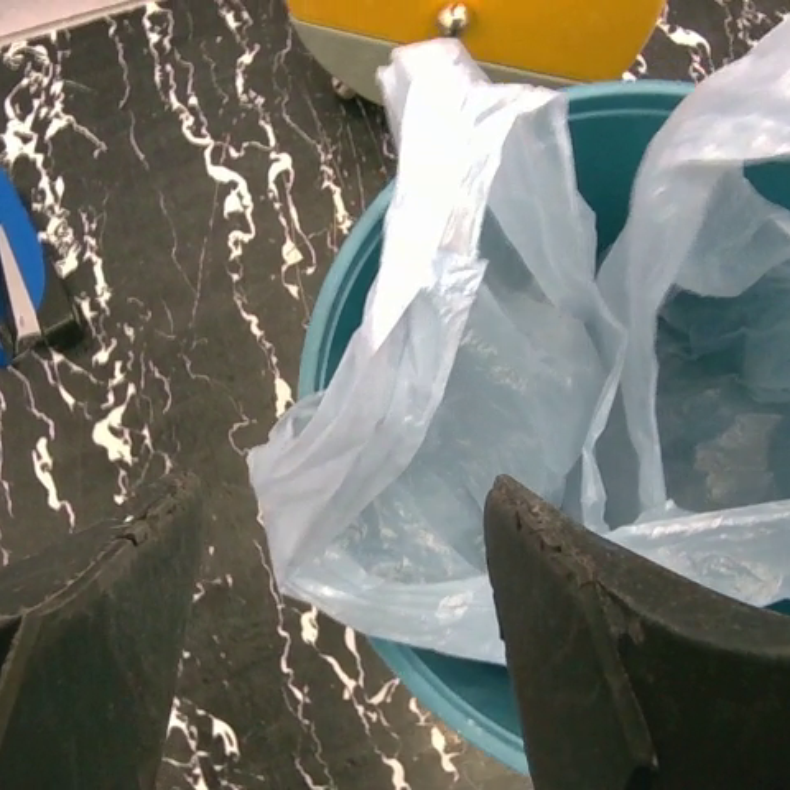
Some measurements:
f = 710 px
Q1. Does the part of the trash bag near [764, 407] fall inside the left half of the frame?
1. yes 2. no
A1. 2. no

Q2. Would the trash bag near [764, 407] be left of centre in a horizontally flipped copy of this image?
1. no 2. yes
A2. 2. yes

